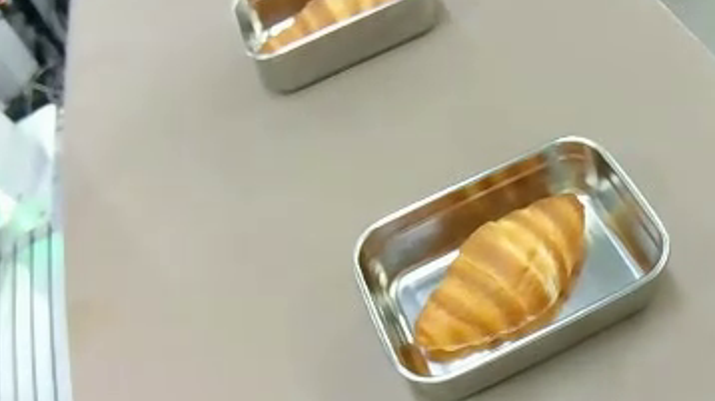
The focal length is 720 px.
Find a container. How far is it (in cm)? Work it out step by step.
Pixel: (404, 252)
Opposite edges: (473, 178), (554, 352)
Span in pixels = √((554 − 473)² + (352 − 178)²) = 192 px
Actual span ≈ 12.9 cm
Distance from the camera = focal length × actual span / span in pixels = 720 × 12.9 / 192 = 48.4 cm
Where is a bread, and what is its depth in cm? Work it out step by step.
Pixel: (508, 282)
Opposite edges: (417, 319), (583, 243)
Span in pixels = √((583 − 417)² + (319 − 243)²) = 183 px
Actual span ≈ 12.1 cm
Distance from the camera = focal length × actual span / span in pixels = 720 × 12.1 / 183 = 47.6 cm
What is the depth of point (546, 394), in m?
0.446
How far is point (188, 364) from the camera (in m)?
0.516
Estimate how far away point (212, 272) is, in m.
0.559
